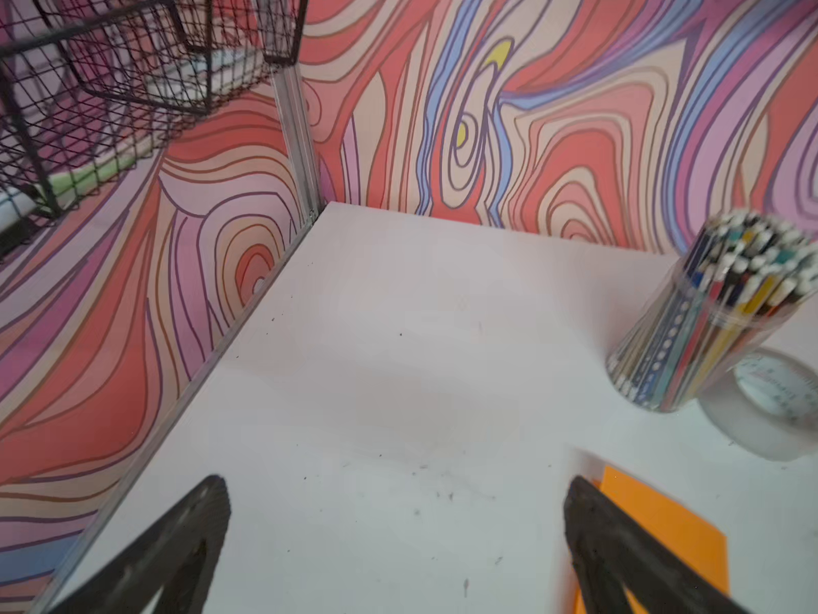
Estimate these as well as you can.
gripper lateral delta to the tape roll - right 35cm
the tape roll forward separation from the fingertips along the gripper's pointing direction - 17cm
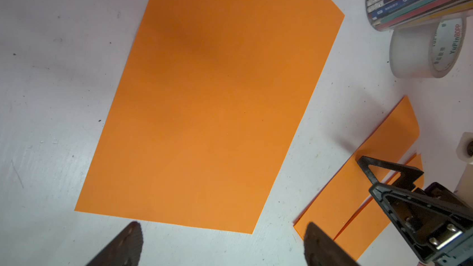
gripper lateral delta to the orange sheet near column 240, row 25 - right 2cm
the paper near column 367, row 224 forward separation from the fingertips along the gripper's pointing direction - 19cm
